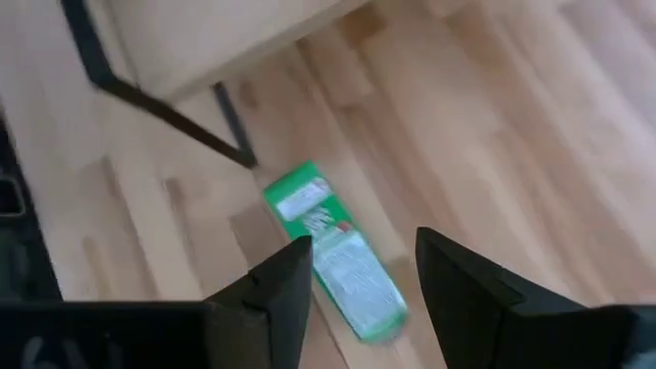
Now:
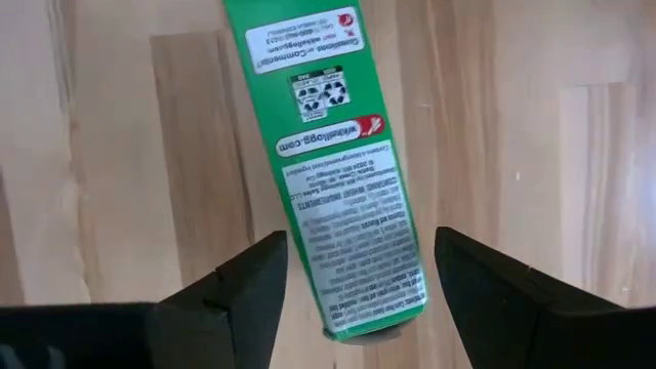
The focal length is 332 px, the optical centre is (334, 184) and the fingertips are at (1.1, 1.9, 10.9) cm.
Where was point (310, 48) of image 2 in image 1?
[308, 202]
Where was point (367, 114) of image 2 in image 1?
[342, 222]
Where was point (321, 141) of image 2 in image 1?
[326, 242]
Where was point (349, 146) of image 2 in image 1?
[338, 239]
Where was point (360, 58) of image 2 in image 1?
[332, 199]
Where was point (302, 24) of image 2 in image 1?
[300, 192]
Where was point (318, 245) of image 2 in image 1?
[340, 295]
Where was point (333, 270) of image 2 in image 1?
[352, 305]
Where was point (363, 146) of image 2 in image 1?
[345, 236]
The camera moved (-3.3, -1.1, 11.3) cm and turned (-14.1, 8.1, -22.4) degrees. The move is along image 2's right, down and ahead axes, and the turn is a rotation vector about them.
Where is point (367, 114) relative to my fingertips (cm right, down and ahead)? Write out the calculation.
In image 1: (342, 222)
Lens distortion: small
With the camera's turn undone = (342, 222) rotated by (14.1, -8.1, 22.4) degrees = (297, 133)
Shift in x = 297 - 367 = -70 px
Pixels from centre = 297 - 334 = -37 px
Depth = (focal length * move right - pixels from centre * move ahead) / shift = (332 * (-3.3) - (-37) * 11.3) / (-70) = (-1095.6 - (-418.1)) / (-70) = -677.5 / (-70) = 9.7 cm
Right of the camera = (x - centre x) * depth / focal length = (367 - 334) * 9.7 / 332 = 1.0 cm
Down from the camera = (y - centre y) * depth / focal length = (114 - 184) * 9.7 / 332 = -2.0 cm
Offset = (right, down, depth) - fingertips = (1.0, -2.0, 9.7) - (1.1, 1.9, 10.9) = (-0.1, -3.9, -1.2) cm
Is that point where the fingertips would close? no
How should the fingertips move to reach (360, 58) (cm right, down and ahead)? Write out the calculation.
In image 1: (332, 199)
Lens distortion: small
With the camera's turn undone = (332, 199) rotated by (14.1, -8.1, 22.4) degrees = (296, 107)
Shift in x = 296 - 360 = -64 px
Pixels from centre = 296 - 334 = -38 px
Depth = (focal length * move right - pixels from centre * move ahead) / shift = (332 * (-3.3) - (-38) * 11.3) / (-64) = (-1095.6 - (-429.4)) / (-64) = -666.2 / (-64) = 10.4 cm
Right of the camera = (x - centre x) * depth / focal length = (360 - 334) * 10.4 / 332 = 0.8 cm
Down from the camera = (y - centre y) * depth / focal length = (58 - 184) * 10.4 / 332 = -3.9 cm
Offset = (right, down, depth) - fingertips = (0.8, -3.9, 10.4) - (1.1, 1.9, 10.9) = (-0.3, -5.8, -0.5) cm
Is that point where the fingertips would close? no
